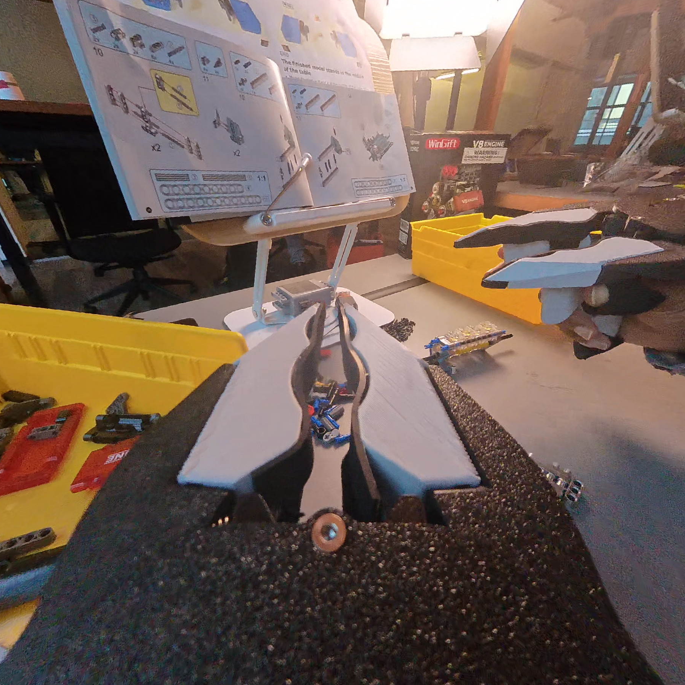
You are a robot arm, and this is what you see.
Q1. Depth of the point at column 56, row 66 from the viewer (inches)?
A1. 94.5 inches

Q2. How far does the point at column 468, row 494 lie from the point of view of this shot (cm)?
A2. 6.3 centimetres

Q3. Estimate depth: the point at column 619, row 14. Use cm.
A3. 213.2 centimetres

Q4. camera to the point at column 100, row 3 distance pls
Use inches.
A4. 7.0 inches

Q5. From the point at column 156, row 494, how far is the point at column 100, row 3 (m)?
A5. 0.286 metres

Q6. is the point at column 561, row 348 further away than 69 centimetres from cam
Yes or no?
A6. no

